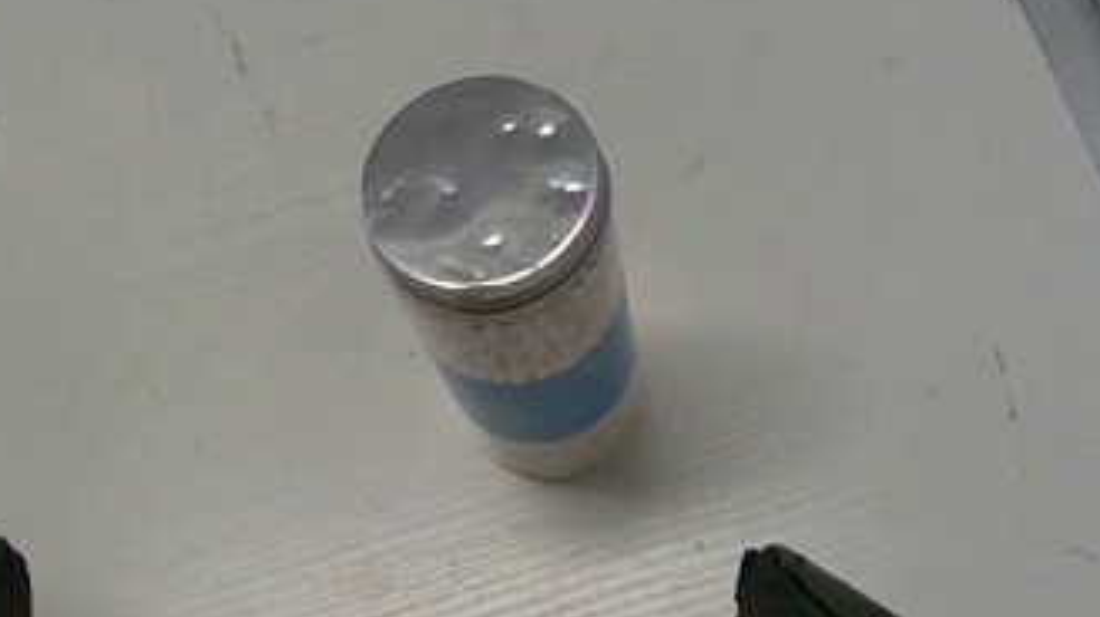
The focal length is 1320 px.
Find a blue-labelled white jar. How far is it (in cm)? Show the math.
Pixel: (484, 179)
Opposite edges: (416, 327), (611, 229)
Apparent span = √((611 − 416)² + (327 − 229)²) = 218 px
True span ≈ 5.3 cm
Distance from the camera = focal length × true span ÷ apparent span = 1320 × 5.3 ÷ 218 = 32.1 cm
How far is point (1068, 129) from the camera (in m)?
0.434
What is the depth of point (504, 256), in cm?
29.8
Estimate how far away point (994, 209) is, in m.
0.430
